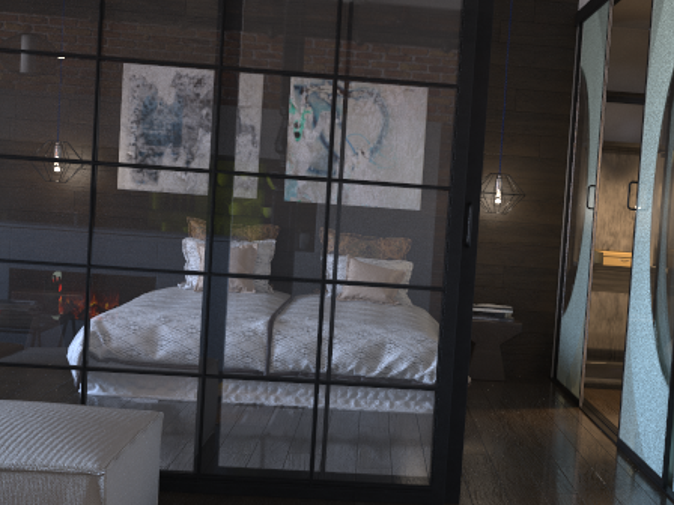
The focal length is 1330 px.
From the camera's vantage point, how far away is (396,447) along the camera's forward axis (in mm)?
4985

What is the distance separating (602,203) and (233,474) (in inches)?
189

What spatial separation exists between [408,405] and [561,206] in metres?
4.44

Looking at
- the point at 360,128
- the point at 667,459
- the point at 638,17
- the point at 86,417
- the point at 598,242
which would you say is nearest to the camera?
the point at 86,417

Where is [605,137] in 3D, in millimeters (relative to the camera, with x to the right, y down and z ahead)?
(1848, -798, 9108)

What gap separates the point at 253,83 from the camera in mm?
4954

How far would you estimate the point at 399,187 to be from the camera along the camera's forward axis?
16.2 ft

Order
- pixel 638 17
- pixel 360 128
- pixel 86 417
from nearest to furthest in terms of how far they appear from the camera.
pixel 86 417
pixel 360 128
pixel 638 17

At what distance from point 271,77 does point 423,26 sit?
584 mm

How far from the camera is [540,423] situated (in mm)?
7095

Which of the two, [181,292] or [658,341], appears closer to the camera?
[181,292]

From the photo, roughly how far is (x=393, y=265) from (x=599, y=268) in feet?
13.0

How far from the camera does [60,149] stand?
4981 mm

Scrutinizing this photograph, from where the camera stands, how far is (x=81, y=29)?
4962 mm

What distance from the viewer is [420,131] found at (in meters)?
4.94

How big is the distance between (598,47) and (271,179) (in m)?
3.70

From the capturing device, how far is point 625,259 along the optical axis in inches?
340

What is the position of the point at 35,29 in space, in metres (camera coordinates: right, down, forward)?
(-1.06, -0.79, 4.97)

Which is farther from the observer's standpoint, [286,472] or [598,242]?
[598,242]

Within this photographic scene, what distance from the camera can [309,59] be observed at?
495 centimetres

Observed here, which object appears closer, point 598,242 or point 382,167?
point 382,167

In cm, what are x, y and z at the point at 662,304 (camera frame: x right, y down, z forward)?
(142, 22, 574)

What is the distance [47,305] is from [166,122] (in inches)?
31.3
